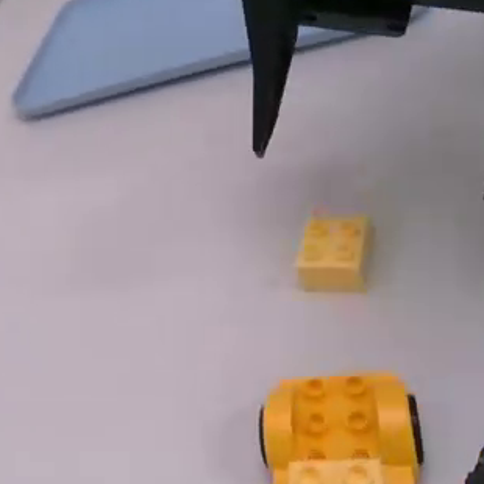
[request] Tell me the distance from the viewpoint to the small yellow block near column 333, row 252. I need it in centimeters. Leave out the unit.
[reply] 30.5
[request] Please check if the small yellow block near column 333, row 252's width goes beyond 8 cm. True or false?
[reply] False
